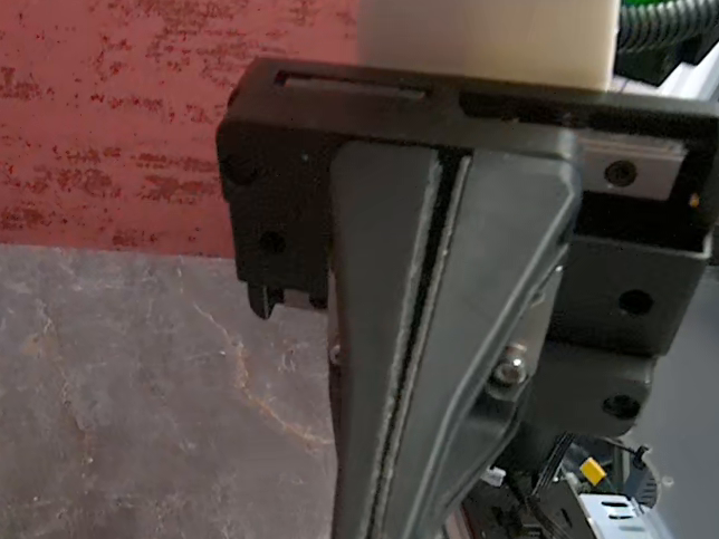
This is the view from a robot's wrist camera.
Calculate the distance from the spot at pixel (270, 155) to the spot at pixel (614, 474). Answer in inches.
16.4 in
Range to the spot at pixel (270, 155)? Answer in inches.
6.2 in
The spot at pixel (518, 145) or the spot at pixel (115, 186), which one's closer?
the spot at pixel (518, 145)
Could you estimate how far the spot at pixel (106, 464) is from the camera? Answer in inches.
16.8 in
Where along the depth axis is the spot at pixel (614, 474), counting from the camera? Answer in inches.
19.8 in
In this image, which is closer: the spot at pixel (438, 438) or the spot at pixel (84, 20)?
the spot at pixel (438, 438)
